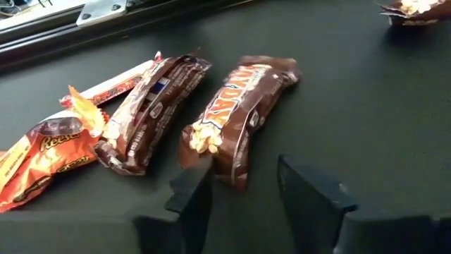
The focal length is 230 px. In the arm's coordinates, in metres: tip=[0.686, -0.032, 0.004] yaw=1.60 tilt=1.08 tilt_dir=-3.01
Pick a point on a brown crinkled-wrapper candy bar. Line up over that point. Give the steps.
Brown crinkled-wrapper candy bar: pixel (236, 113)
Spot straight below the gripper: (248, 169)
Error right in the image ≈ -0.002 m
Error up in the image ≈ 0.018 m
Image right, in the arm's axes = (cos(yaw), sin(yaw)) = (cos(1.60), sin(1.60)) = (-0.029, 1.000)
Image up, in the arm's axes = (-sin(yaw), cos(yaw)) = (-1.000, -0.029)
Move = error right · image right + error up · image up = -0.002 · (-0.029, 1.000) + 0.018 · (-1.000, -0.029) = (-0.018, -0.003) m
Goal = tip + move = (0.686, -0.032) + (-0.018, -0.003) = (0.668, -0.035) m
Length of the move = √((-0.018)² + (-0.003)²) = 0.018 m
Lined up to begin with (within 0.02 m)? 0.018 < 0.02, so yes
